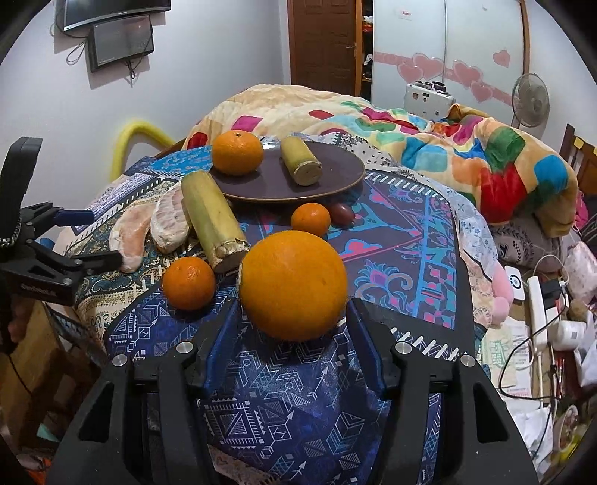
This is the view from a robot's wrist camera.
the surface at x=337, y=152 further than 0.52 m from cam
no
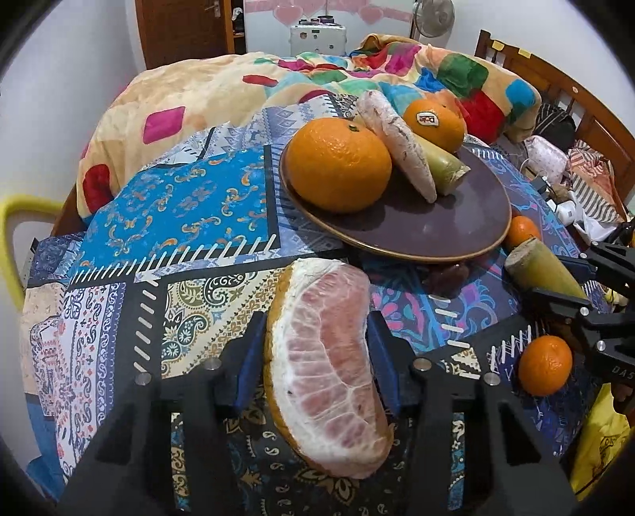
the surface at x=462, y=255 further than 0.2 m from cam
no
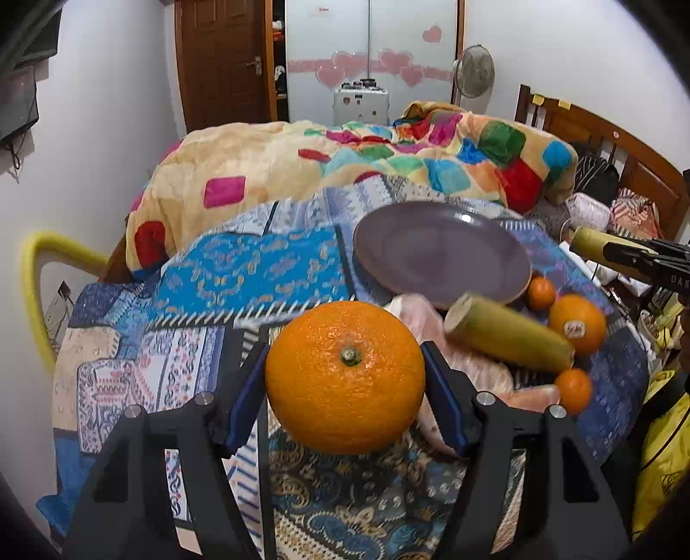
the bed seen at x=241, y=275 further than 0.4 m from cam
no
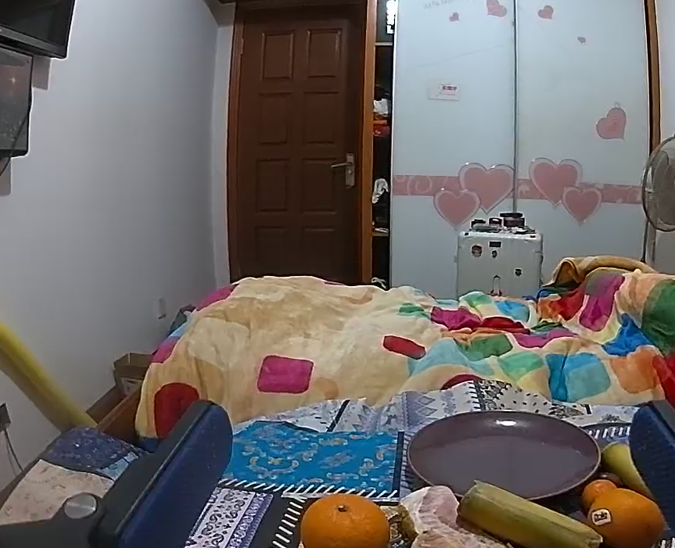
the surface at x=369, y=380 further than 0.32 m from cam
yes
